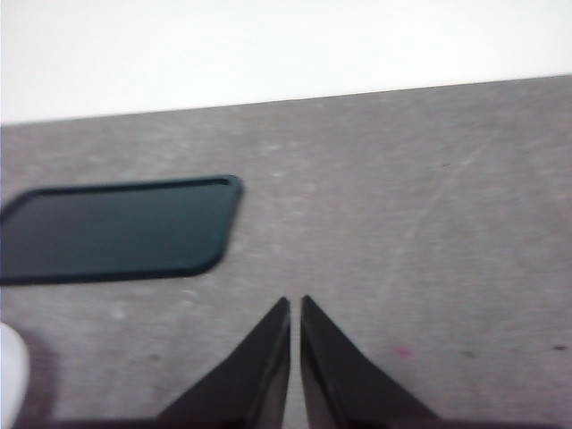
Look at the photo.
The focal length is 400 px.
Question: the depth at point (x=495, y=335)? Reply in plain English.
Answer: Point (x=495, y=335) lies at roughly 253 mm from the camera.

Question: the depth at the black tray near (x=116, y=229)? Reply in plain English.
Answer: The black tray near (x=116, y=229) lies at roughly 398 mm from the camera.

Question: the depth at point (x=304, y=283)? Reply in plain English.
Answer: Point (x=304, y=283) lies at roughly 311 mm from the camera.

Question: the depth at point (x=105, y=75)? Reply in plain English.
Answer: Point (x=105, y=75) lies at roughly 680 mm from the camera.

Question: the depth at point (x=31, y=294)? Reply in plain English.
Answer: Point (x=31, y=294) lies at roughly 334 mm from the camera.

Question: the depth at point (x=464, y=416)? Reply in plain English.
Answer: Point (x=464, y=416) lies at roughly 213 mm from the camera.

